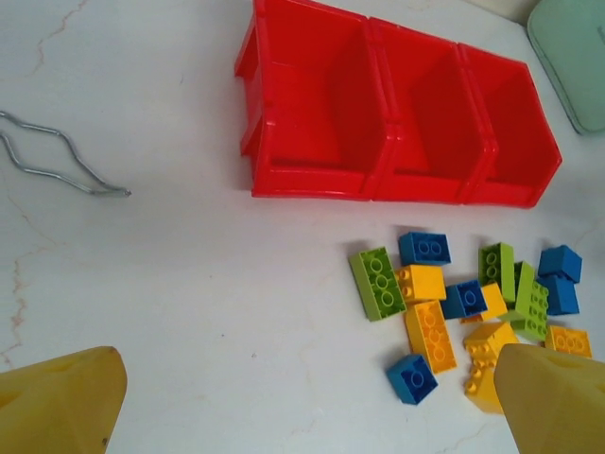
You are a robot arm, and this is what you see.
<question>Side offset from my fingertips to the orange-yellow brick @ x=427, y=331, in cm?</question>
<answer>11.5 cm to the right.</answer>
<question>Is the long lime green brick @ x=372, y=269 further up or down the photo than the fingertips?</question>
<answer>Up.</answer>
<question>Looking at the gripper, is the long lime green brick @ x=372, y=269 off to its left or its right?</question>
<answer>Right.</answer>
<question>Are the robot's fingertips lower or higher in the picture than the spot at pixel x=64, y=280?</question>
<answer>Lower.</answer>
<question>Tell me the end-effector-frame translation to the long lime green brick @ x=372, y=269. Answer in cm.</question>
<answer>6.4 cm to the right; 12.1 cm down; 23.8 cm forward.</answer>
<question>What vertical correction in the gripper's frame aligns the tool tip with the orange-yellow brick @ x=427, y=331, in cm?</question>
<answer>17.0 cm down.</answer>
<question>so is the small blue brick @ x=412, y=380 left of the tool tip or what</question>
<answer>No.</answer>
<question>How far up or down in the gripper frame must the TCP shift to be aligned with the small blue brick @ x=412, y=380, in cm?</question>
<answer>19.2 cm down.</answer>
